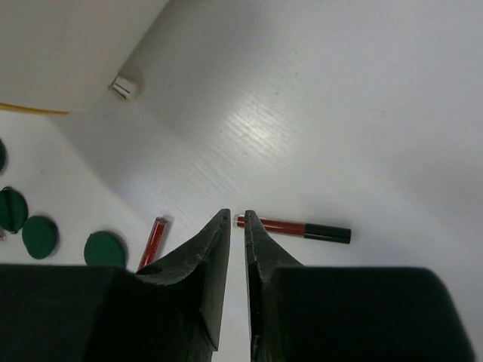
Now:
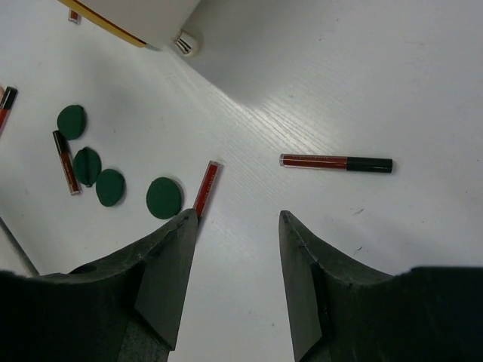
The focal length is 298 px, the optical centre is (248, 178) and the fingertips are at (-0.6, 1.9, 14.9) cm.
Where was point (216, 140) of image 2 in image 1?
[163, 193]
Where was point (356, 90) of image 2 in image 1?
[314, 153]
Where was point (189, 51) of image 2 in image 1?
[127, 97]
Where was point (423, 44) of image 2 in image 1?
[385, 112]
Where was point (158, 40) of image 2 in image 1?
[83, 102]
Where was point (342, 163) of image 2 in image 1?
[299, 230]
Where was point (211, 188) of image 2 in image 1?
[158, 248]
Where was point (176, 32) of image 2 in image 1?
[108, 82]
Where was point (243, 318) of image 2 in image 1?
out of view
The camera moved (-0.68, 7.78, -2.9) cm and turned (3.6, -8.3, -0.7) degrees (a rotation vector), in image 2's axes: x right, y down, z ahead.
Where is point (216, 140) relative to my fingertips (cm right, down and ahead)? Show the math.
In image 1: (163, 193)
Lens distortion: small
Without the rotation = (163, 193) rotated by (-3.6, 8.3, 0.7) degrees = (208, 210)
Disparity in y = 210 - 140 = 70 px
Pixels from centre = 210 - 178 = 32 px
Depth = (focal length * move down - pixels from centre * move ahead) / disparity = (298 * 7.78 - 32 * (-2.9)) / 70 = (2318.44 - (-92.8)) / 70 = 2411.24 / 70 = 34.4 cm
Right of the camera = (x - centre x) * depth / focal length = (216 - 248) * 34.4 / 298 = -3.7 cm
Down from the camera = (y - centre y) * depth / focal length = (140 - 178) * 34.4 / 298 = -4.4 cm
From the fingertips = (right, down, depth) - fingertips = (-3.7, -4.4, 34.4) - (-0.6, 1.9, 14.9) = (-3.1, -6.3, 19.5) cm
Between the fingers? no
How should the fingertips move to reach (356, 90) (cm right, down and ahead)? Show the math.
In image 1: (314, 153)
Lens distortion: small
Without the rotation = (314, 153) rotated by (-3.6, 8.3, 0.7) degrees = (361, 172)
Disparity in y = 172 - 90 = 82 px
Pixels from centre = 172 - 178 = -6 px
Depth = (focal length * move down - pixels from centre * move ahead) / disparity = (298 * 7.78 - (-6) * (-2.9)) / 82 = (2318.44 - 17.4) / 82 = 2301.04 / 82 = 28.1 cm
Right of the camera ~ 10.3 cm
Down from the camera ~ -8.4 cm
From the fingertips = (right, down, depth) - fingertips = (10.3, -8.4, 28.1) - (-0.6, 1.9, 14.9) = (10.9, -10.3, 13.2) cm
Between the fingers? no
